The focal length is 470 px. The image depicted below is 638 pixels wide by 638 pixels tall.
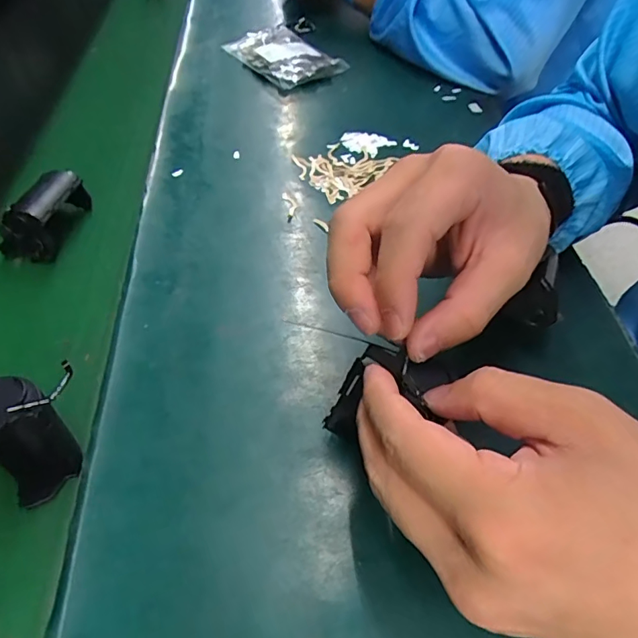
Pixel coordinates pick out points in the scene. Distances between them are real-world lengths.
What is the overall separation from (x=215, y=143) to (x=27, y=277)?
0.211 metres

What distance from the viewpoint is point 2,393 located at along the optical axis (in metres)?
0.225

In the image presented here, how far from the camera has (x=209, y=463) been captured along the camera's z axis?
0.264 meters

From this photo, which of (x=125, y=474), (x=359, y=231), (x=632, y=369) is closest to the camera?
(x=359, y=231)

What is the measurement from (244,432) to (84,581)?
102mm

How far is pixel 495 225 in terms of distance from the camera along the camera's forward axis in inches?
8.69

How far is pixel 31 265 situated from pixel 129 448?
0.199 m

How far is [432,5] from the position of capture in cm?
52.5

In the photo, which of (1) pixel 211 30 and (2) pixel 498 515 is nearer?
(2) pixel 498 515

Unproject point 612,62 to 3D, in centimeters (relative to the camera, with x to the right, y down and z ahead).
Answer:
(21.7, -19.0, 35.1)

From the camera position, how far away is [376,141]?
18.18 inches

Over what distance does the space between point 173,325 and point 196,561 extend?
15.1 centimetres

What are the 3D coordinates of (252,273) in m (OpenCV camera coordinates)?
(-0.050, -0.034, 0.356)

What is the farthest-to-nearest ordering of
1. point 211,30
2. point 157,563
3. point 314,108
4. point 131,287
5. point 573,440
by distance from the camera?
1. point 211,30
2. point 314,108
3. point 131,287
4. point 157,563
5. point 573,440

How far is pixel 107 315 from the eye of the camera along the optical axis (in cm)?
32.7

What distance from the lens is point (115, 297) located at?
0.335 metres

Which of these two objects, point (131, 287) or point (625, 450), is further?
point (131, 287)

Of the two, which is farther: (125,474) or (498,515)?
(125,474)

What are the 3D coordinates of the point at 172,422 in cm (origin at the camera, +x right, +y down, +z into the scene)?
(-8.5, 6.1, 27.8)

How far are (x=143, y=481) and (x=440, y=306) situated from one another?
181 millimetres

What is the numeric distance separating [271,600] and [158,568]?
0.185 ft

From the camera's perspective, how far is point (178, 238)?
37.7cm

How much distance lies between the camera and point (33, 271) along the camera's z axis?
1.221 feet
